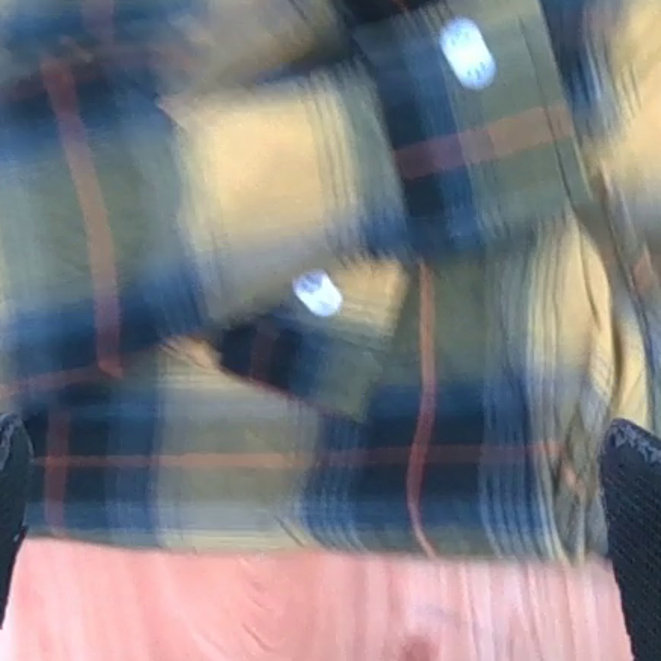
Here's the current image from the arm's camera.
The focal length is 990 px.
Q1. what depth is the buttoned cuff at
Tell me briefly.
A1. The buttoned cuff is at a depth of 320mm.

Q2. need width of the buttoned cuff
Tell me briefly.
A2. In reality, the buttoned cuff is 61mm wide.

